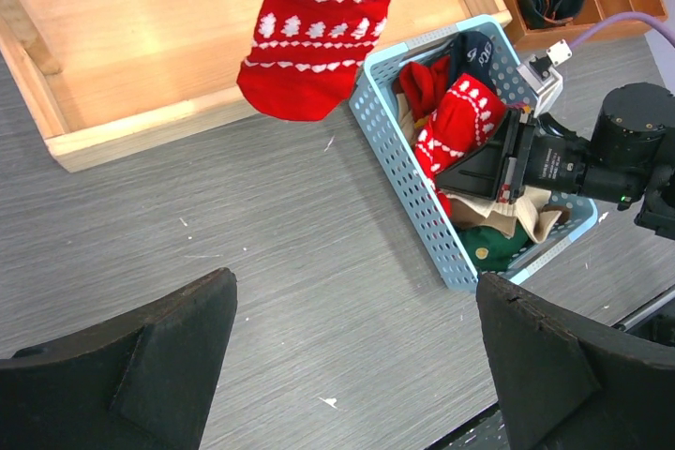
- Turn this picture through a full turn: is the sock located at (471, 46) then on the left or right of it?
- right
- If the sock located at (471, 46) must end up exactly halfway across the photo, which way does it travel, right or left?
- left
